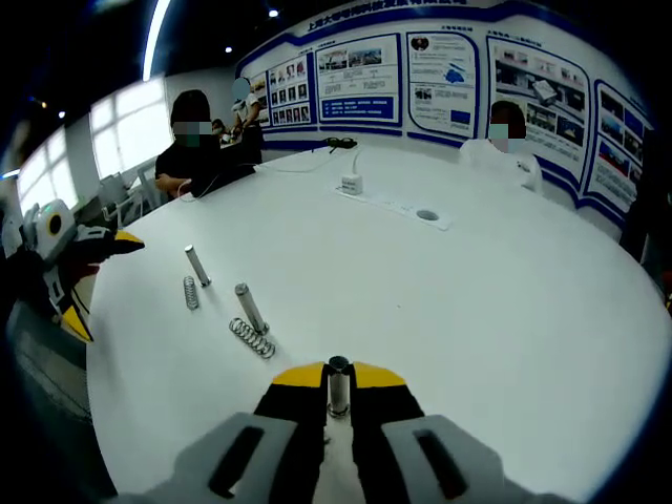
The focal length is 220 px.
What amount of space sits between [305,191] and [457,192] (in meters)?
0.366

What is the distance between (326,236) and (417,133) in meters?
2.029

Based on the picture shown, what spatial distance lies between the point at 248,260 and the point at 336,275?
12.6 centimetres

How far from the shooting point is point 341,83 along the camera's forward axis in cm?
193.4

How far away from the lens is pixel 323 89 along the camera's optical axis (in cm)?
212.9

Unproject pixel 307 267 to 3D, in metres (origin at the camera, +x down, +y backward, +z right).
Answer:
(0.010, -0.269, -0.040)

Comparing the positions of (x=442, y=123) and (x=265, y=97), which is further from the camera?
(x=265, y=97)

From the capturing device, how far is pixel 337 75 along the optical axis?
1.887 m

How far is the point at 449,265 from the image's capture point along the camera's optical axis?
26.0cm

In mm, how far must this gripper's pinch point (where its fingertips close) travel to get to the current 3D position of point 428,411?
82

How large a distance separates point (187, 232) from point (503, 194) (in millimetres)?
801

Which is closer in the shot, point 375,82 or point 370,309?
point 370,309

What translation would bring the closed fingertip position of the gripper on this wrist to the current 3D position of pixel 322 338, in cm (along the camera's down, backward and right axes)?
(0.9, -6.3, -1.9)

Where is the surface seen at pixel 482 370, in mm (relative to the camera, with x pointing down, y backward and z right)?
(97, -146, 125)

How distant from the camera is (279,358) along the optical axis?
0.172 metres

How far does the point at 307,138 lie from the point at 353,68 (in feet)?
4.131

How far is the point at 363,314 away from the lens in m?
0.208

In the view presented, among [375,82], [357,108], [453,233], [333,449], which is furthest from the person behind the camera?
[357,108]

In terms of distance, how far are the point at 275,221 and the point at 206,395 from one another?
29.8cm

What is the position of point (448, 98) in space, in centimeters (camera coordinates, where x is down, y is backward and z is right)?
(-139.8, -136.4, 94.8)

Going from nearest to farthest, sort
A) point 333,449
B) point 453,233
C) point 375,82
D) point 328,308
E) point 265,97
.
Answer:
point 333,449 < point 328,308 < point 453,233 < point 375,82 < point 265,97

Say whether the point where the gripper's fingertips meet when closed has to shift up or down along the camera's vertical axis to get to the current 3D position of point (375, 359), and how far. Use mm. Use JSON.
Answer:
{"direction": "down", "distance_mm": 22}

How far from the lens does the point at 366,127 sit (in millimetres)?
2113

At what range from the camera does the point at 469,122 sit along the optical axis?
137.7 centimetres

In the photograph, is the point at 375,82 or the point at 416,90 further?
the point at 375,82

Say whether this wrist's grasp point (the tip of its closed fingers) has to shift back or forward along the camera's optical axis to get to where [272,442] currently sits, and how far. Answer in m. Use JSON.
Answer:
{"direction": "back", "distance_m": 0.082}

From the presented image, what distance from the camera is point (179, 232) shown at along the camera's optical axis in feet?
1.226
